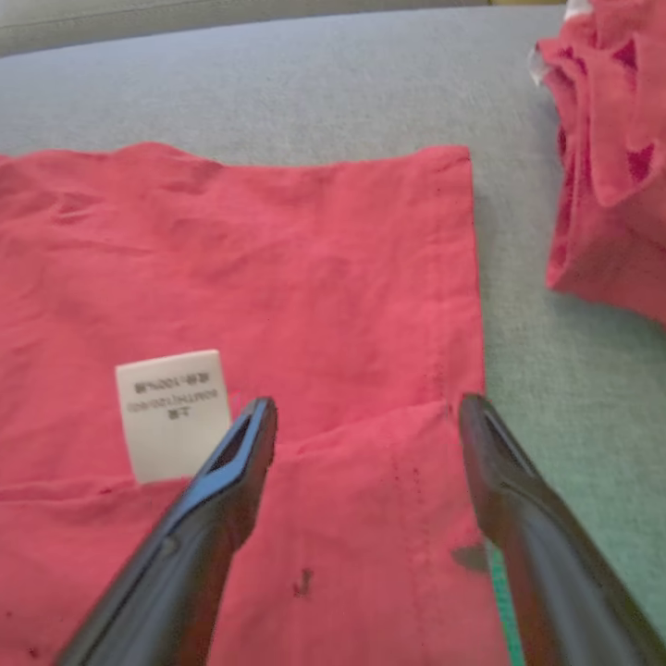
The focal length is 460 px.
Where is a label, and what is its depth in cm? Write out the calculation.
Position in the image: (176, 414)
Opposite edges: (123, 425), (228, 407)
Apparent size = sqrt((228 - 123)**2 + (425 - 407)**2) = 107 px
Physical size ~ 2.6 cm
Depth = focal length * physical size / apparent size = 460 * 2.6 / 107 = 11.2 cm
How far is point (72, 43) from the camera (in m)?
0.453
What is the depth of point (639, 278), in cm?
13.0
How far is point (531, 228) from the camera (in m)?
0.169
